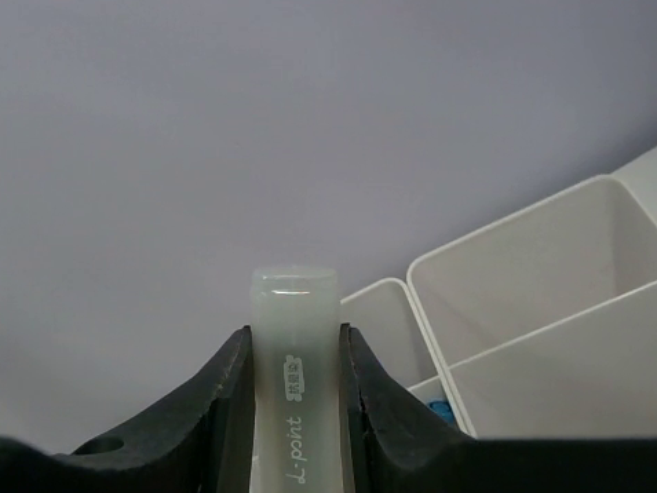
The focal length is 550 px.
From where the picture was taken, the spot at pixel <110, 347> is about 46 cm away.
In camera coordinates, the spot at pixel <389, 380> has a depth of 10 cm.
The distance from the camera to the spot at pixel <280, 14> is 38 cm.
The z-distance from the camera to the spot at pixel <586, 426> is 23 cm.
The spot at pixel <553, 389> has a depth from the camera of 21 cm.
The spot at pixel <46, 120> and the spot at pixel <110, 347> sit about 19 cm from each other.
